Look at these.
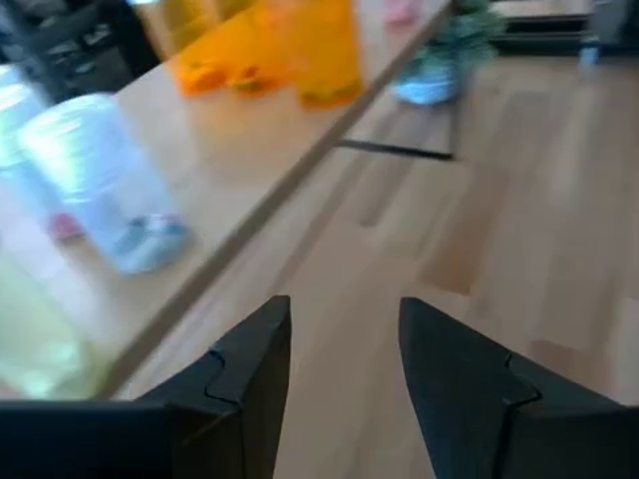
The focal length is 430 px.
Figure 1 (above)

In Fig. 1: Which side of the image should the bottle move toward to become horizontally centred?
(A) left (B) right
B
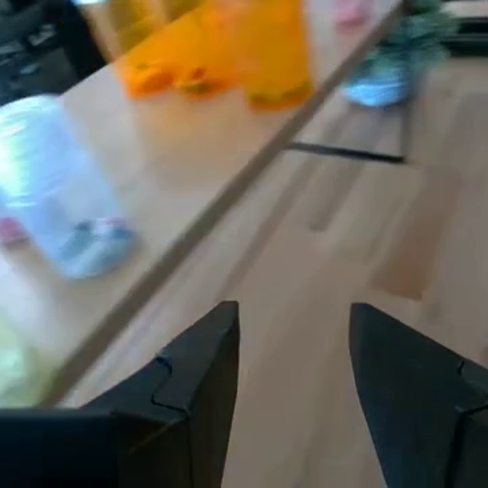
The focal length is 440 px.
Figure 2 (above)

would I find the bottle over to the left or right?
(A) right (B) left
B
